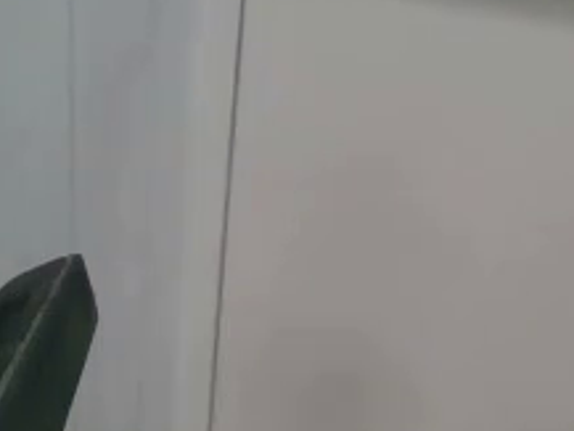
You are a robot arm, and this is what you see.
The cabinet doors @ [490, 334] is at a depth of 0.690 meters.
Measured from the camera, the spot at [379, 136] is 0.655 meters away.
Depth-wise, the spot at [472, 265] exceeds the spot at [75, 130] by 0.141 meters.
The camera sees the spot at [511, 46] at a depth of 0.610 meters.
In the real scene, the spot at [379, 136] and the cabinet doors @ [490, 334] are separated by 0.186 meters, point to point.
